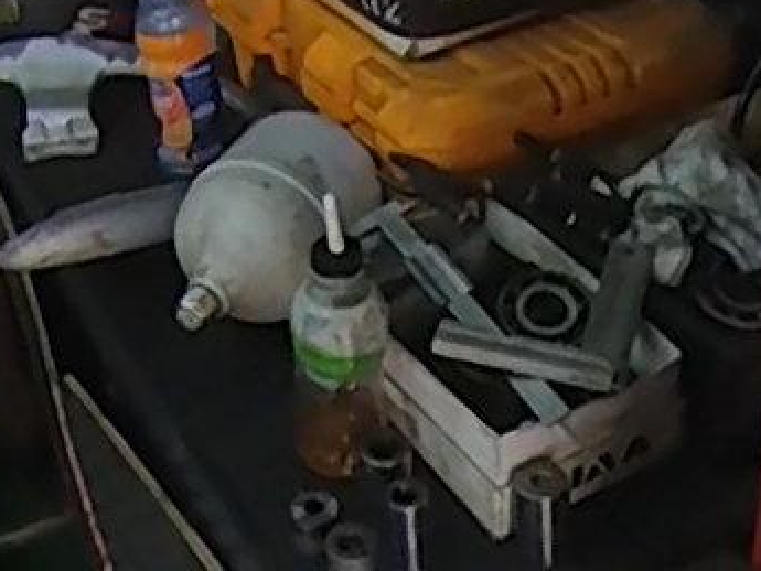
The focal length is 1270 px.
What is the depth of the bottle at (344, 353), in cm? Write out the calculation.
Edges: (330, 192), (330, 478)
True span ≈ 17.0 cm
Span in the image = 478 - 192 = 286 px
Distance from the camera = focal length × true span / span in the image = 1270 × 17.0 / 286 = 75.5 cm
